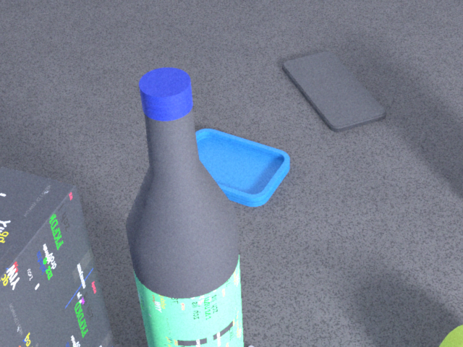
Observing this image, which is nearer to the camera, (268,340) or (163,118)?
(163,118)

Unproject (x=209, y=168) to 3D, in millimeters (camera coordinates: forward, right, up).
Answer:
(825, -24, 6)

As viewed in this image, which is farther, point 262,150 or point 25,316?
point 262,150

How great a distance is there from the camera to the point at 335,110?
0.89 meters

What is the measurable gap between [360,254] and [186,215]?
0.30 metres

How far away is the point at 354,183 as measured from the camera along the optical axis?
80.1 cm

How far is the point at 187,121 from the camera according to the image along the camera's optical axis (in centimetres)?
44.0

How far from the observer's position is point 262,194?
77.6 centimetres

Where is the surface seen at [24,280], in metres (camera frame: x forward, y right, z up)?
(0.491, -0.136, -0.070)

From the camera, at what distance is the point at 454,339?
572mm

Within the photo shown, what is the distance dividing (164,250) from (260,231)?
0.28 metres

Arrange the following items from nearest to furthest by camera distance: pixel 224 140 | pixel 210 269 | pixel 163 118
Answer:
pixel 163 118 < pixel 210 269 < pixel 224 140

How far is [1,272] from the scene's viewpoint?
18.44 inches

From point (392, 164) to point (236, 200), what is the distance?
180mm

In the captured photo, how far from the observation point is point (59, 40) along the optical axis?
1.04m

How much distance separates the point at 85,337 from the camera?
0.60 m

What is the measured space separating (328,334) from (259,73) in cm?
41.3
